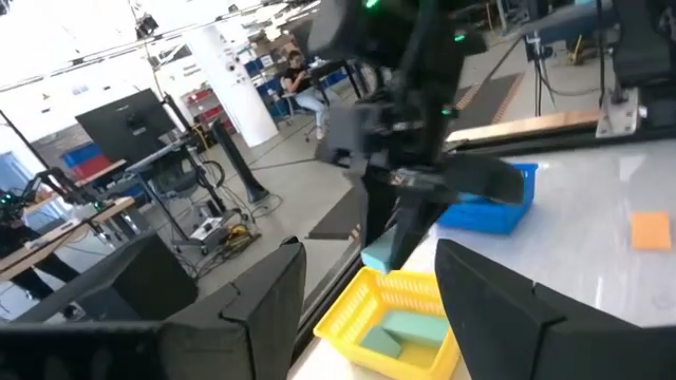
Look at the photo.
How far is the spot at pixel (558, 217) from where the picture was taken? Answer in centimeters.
45.8 cm
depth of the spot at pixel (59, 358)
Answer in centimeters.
3.6 cm
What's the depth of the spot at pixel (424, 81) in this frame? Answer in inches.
9.8 in
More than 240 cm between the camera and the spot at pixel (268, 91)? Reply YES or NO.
YES
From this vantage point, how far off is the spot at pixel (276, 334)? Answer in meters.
0.072 m
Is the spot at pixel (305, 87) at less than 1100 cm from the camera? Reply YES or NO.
YES
